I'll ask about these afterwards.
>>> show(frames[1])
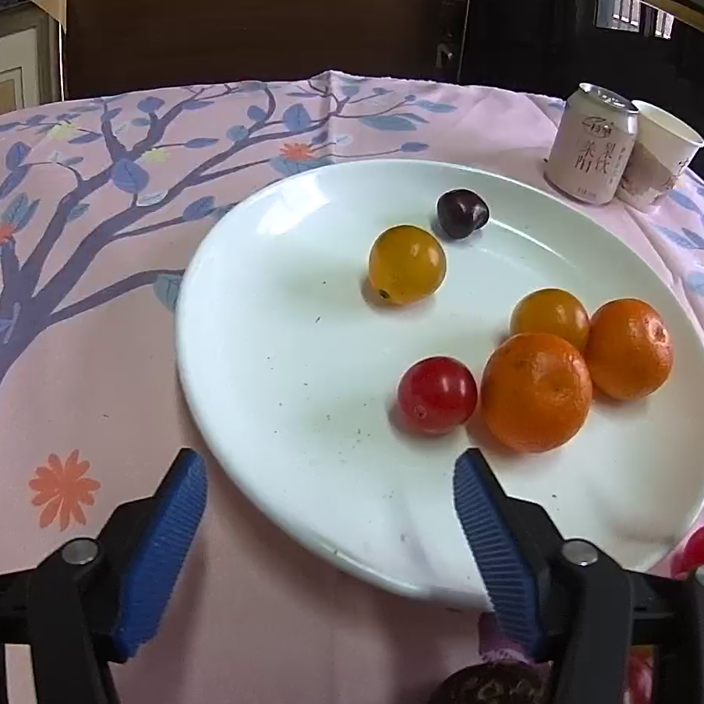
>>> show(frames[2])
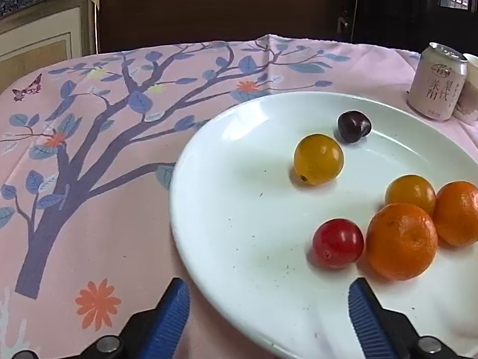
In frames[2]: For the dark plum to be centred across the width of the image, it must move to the left.
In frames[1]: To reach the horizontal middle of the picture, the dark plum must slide left.
